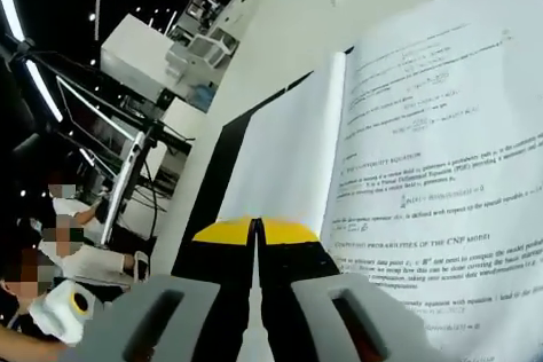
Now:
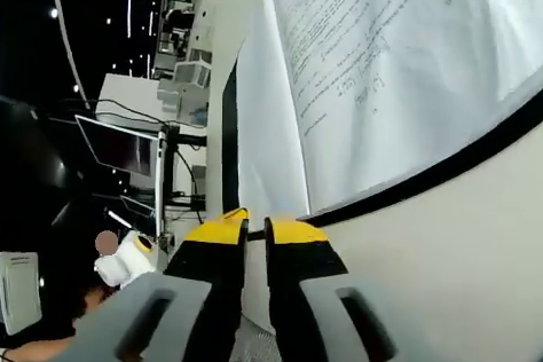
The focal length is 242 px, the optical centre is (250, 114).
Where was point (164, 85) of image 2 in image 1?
[176, 49]
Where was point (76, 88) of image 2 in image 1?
[92, 17]
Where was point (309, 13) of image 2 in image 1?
[416, 194]
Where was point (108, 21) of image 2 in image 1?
out of view
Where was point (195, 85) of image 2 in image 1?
[205, 62]
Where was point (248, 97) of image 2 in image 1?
[258, 176]
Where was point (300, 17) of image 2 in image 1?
[396, 180]
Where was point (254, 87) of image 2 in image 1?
[273, 177]
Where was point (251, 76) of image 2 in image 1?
[274, 154]
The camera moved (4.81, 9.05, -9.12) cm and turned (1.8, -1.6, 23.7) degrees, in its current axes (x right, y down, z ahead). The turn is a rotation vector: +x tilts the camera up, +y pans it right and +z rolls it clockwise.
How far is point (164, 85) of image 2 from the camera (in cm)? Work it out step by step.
Match in image 1: (176, 49)
Lens distortion: small
With the camera's turn undone = (176, 49) rotated by (-1.8, 1.6, -23.7) degrees = (166, 91)
Disparity in y = 91 − 85 = 6 px, too small to triangulate
Estimated depth ≈ 371.9 cm
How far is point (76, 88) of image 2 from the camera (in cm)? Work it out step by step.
Match in image 1: (92, 17)
Lens distortion: too large to triangulate
Estimated depth ≈ 331.8 cm
